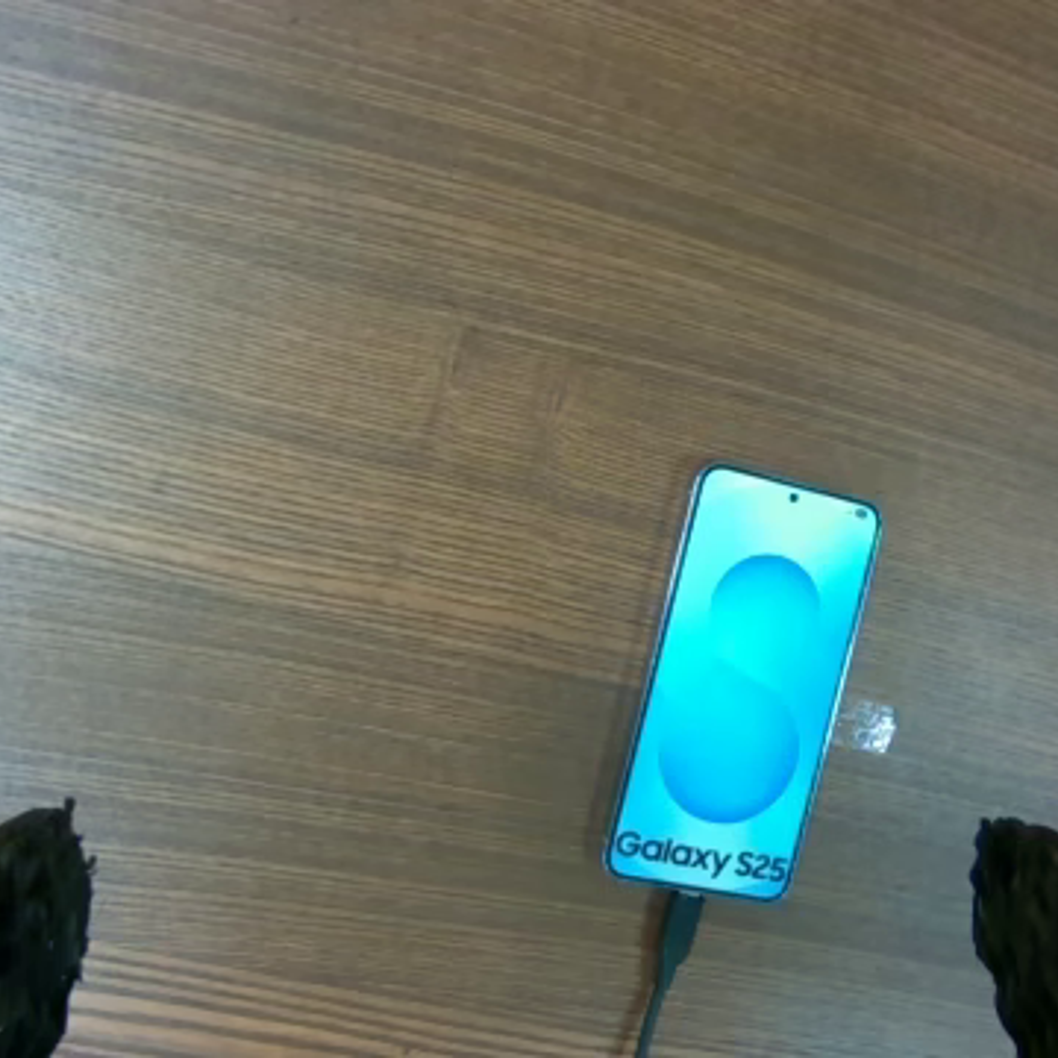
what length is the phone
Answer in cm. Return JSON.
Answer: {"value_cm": 14.5}
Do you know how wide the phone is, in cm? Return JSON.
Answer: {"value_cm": 6.9}
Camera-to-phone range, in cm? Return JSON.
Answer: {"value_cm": 32.8}
